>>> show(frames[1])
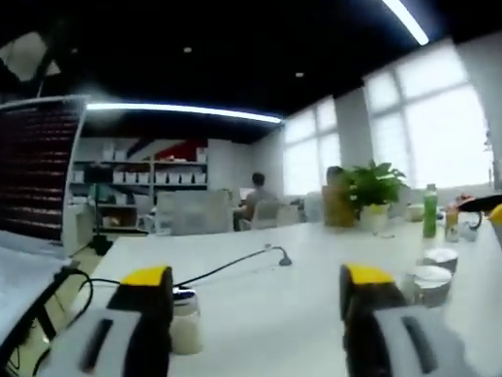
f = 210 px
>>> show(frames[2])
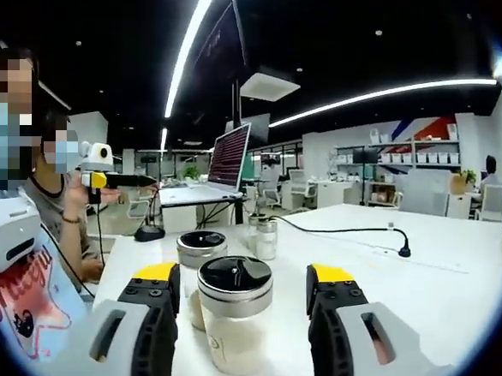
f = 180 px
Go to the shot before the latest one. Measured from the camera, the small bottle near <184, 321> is 0.19 meters away.
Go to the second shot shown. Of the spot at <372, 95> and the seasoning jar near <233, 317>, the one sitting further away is the spot at <372, 95>.
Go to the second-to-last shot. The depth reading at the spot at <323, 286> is 0.39 meters.
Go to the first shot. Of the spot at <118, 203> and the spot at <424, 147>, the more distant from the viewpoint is the spot at <118, 203>.
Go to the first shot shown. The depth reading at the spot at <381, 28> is 1.56 meters.
